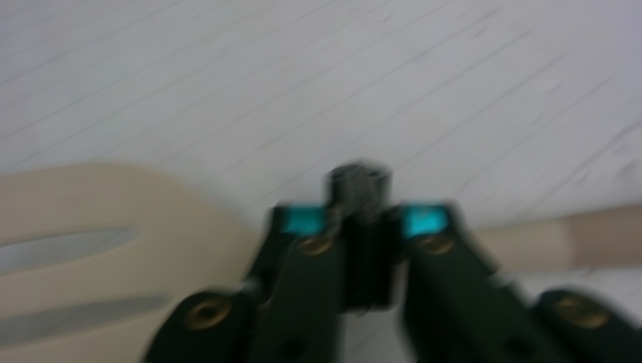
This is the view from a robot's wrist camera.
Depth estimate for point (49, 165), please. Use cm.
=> 13.9 cm
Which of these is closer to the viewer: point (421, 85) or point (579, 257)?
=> Point (579, 257)
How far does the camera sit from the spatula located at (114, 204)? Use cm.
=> 10.5 cm
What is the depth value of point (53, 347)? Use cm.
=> 8.8 cm
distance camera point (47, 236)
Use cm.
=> 10.3 cm
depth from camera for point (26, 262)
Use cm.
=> 10.8 cm
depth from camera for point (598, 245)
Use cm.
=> 8.6 cm
